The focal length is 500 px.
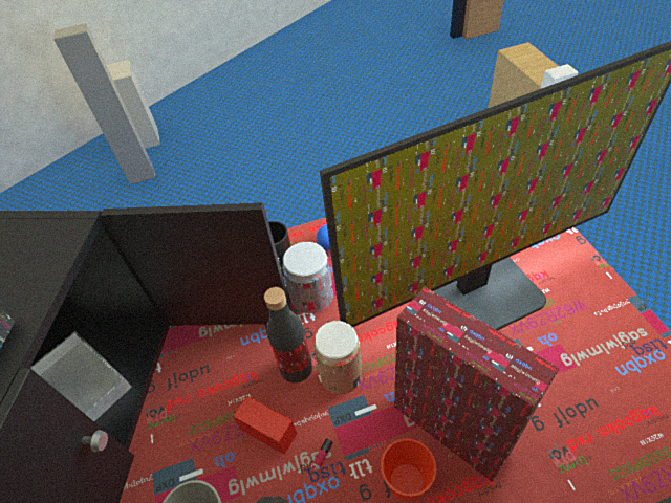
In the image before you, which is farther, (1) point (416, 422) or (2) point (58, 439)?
(1) point (416, 422)

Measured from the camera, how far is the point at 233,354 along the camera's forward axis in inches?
37.00

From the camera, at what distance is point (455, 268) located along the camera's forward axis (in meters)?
0.864

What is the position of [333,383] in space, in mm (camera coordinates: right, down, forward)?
(-3, 220, 834)

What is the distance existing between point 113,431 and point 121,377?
8.8cm

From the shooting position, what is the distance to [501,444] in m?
0.657

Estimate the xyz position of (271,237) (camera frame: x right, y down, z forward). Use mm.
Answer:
(-101, -22, 786)

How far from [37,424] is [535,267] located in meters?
0.885

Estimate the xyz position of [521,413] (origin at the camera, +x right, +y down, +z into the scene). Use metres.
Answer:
(0.212, 0.185, 0.570)

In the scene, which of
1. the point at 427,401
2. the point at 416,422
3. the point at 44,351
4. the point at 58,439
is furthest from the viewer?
the point at 44,351

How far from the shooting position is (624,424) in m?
0.802

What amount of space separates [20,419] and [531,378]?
0.584 m

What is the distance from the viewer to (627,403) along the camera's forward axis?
823 millimetres

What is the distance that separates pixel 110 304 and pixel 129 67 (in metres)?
2.103

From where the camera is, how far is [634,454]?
77.3 centimetres

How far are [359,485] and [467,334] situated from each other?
0.335 m

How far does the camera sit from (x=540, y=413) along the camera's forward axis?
32.45 inches

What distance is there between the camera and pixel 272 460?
81.0cm

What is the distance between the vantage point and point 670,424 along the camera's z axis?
2.613 ft

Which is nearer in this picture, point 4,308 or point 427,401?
point 4,308

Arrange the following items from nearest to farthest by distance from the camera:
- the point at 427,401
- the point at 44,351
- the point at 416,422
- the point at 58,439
the point at 58,439
the point at 427,401
the point at 416,422
the point at 44,351

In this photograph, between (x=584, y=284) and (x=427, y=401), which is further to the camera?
(x=584, y=284)

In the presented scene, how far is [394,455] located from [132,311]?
0.543 m
